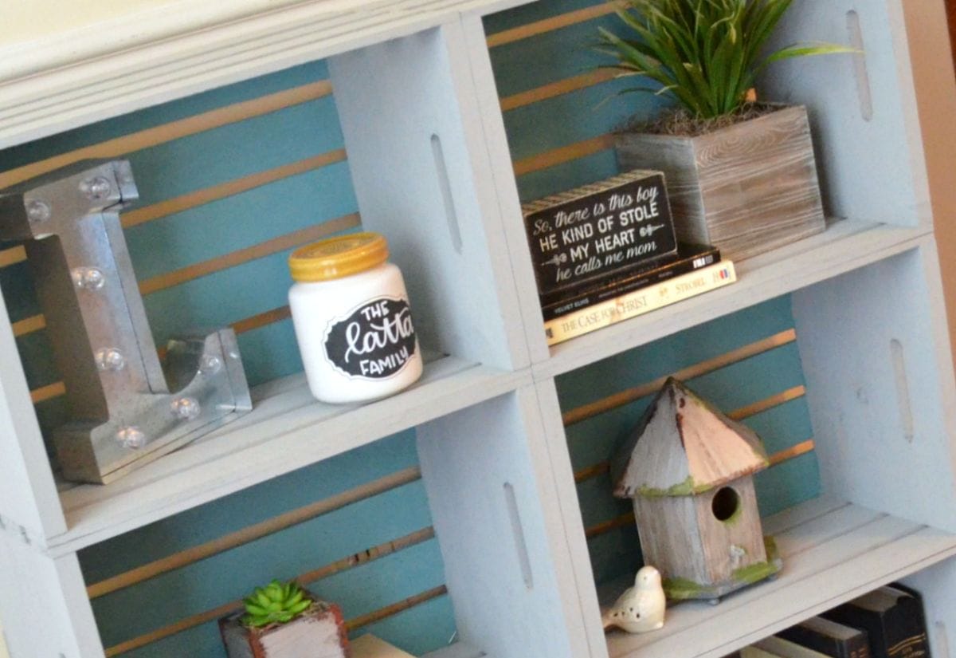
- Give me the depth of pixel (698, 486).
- The estimated depth of pixel (698, 486) from the camera is 6.6 ft.
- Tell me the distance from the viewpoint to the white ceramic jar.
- Looking through the camera, the white ceramic jar is about 6.0 ft away.
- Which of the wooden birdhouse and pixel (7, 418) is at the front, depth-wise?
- Between the wooden birdhouse and pixel (7, 418), the lens is nearest to pixel (7, 418).
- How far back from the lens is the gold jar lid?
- The gold jar lid sits 6.0 ft from the camera.
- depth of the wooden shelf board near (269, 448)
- From where the picture was taken, the wooden shelf board near (269, 448) is about 5.9 ft away.
